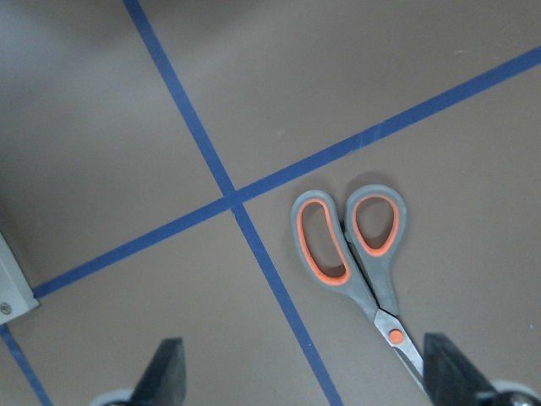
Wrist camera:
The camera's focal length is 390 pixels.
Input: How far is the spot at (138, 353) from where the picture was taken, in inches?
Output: 12.7 in.
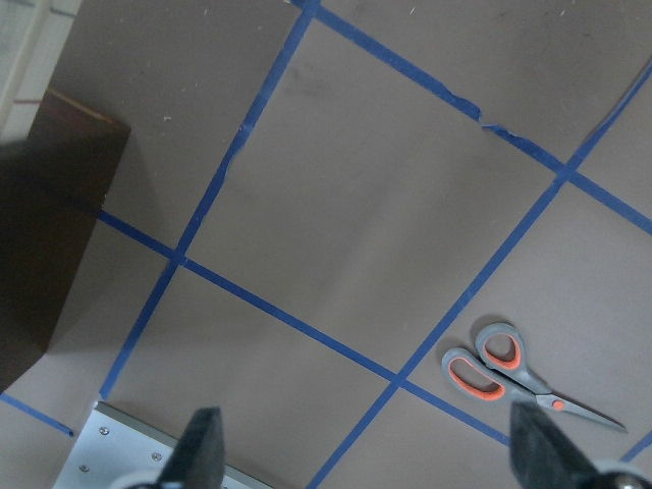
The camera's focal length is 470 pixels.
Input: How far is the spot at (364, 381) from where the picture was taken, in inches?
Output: 18.1 in.
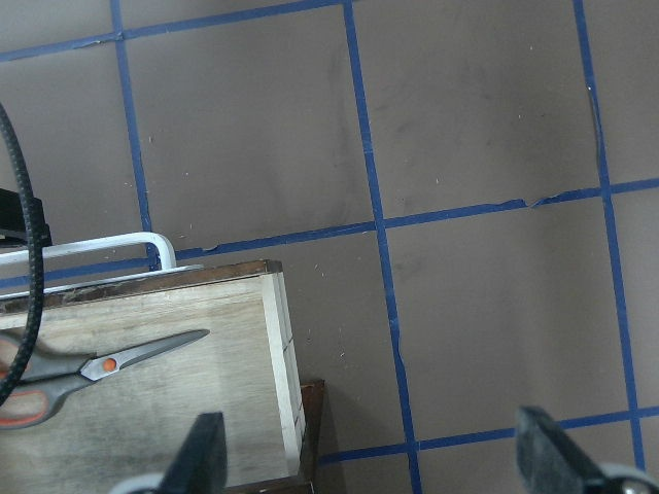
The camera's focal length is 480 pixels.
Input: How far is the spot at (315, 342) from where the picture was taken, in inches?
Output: 20.0 in.
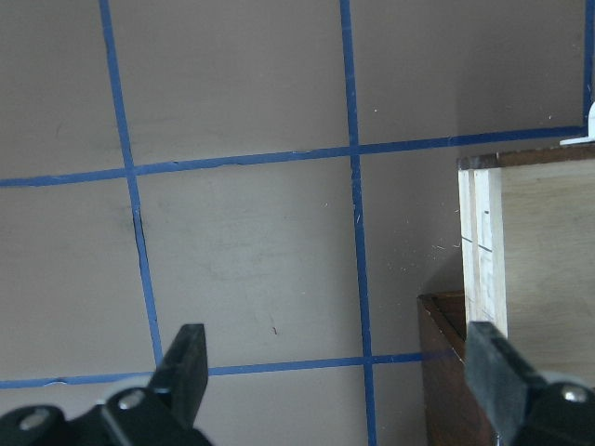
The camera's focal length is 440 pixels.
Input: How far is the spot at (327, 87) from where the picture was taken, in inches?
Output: 17.5 in.
